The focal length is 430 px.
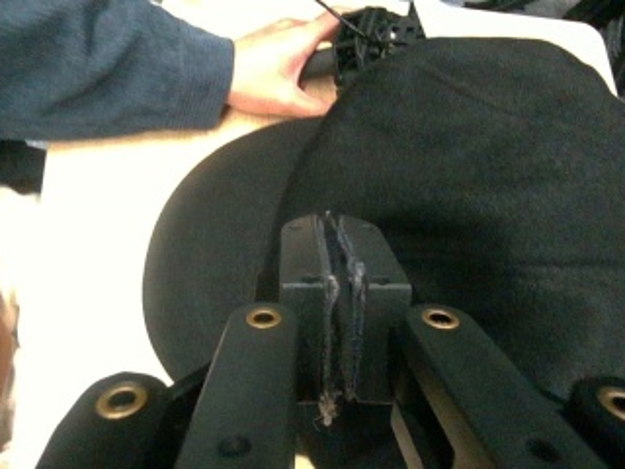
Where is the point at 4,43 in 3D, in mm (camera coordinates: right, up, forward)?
(-193, 120, 252)

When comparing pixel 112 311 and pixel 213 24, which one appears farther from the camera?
pixel 213 24

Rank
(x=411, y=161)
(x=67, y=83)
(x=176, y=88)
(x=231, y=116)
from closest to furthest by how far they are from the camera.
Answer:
(x=411, y=161)
(x=67, y=83)
(x=176, y=88)
(x=231, y=116)

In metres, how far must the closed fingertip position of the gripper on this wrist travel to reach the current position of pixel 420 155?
0.071

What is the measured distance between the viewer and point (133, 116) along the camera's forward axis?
0.327 metres

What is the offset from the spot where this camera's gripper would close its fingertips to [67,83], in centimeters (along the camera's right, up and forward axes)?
(-17.3, 11.2, 17.1)

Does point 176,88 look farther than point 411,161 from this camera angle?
Yes

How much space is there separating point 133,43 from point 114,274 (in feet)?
0.578

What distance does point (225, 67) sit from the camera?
13.31 inches

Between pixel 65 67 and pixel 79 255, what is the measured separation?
142 millimetres

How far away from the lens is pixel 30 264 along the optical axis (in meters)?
0.341

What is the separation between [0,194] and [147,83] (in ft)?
0.553

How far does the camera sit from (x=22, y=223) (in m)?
0.346

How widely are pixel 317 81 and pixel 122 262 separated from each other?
23.2cm

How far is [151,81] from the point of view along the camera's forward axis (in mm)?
312

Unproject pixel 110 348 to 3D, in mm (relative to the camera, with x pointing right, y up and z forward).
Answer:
(-158, -89, 320)

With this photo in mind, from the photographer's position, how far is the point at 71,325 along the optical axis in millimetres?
317

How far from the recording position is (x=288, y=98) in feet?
1.176

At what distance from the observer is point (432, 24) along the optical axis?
0.468 m

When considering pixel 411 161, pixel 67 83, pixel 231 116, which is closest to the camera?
pixel 411 161

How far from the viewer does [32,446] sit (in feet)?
0.956

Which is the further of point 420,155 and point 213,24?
point 213,24

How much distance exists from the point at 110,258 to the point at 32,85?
0.455 feet

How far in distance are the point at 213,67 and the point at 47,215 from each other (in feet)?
0.592

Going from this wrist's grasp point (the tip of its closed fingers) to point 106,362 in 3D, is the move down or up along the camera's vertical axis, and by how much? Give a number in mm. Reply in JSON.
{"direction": "down", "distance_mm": 92}

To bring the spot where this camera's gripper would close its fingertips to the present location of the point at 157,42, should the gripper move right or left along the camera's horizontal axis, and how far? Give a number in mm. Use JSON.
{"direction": "left", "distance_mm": 116}

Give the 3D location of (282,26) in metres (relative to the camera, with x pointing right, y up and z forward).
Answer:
(-0.026, 0.178, 0.361)
